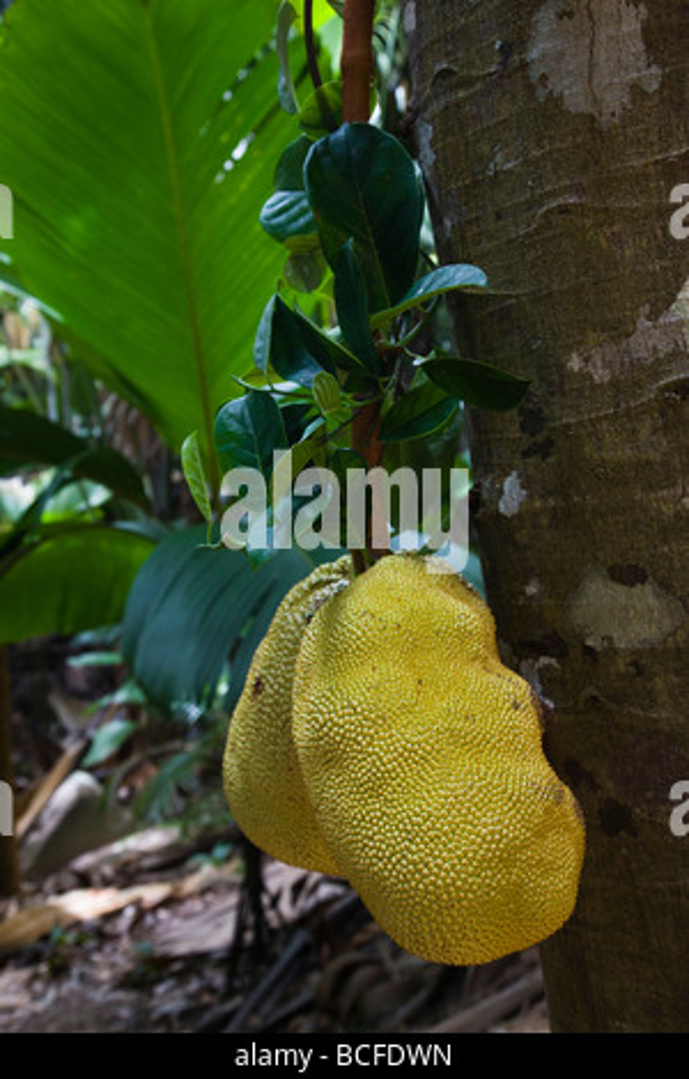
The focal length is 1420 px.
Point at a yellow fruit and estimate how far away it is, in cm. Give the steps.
Location: (432, 767)
Endpoints: (364, 575), (501, 951)
Apparent span = sqrt((501 - 364)^2 + (951 - 575)^2) = 400 px
Physical span ≈ 36.0 cm
Distance from the camera = focal length * physical span / apparent span = 1420 * 36.0 / 400 = 127.8 cm
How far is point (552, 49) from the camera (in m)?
1.40
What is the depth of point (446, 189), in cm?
147.7
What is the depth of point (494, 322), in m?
1.44
